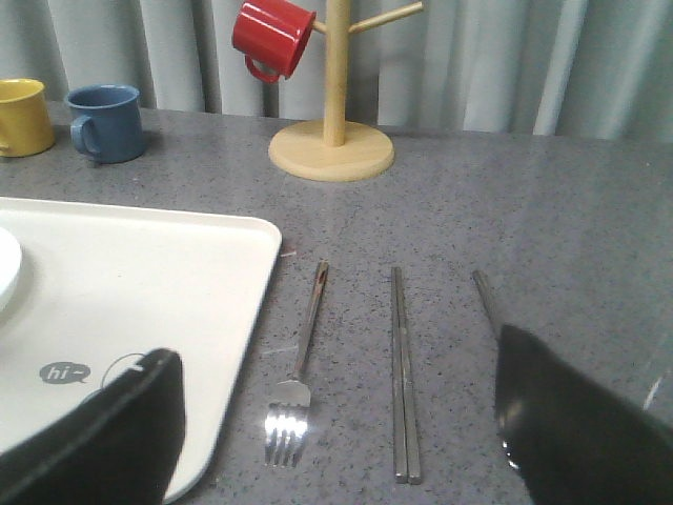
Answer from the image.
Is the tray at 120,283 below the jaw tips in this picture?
No.
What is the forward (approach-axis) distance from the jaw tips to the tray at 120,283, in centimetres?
About 27 cm along the axis.
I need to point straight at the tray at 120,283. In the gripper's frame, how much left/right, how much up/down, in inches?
Shift 7 in left and 4 in down.
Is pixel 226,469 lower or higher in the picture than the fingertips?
Pixel 226,469 is lower in the picture.
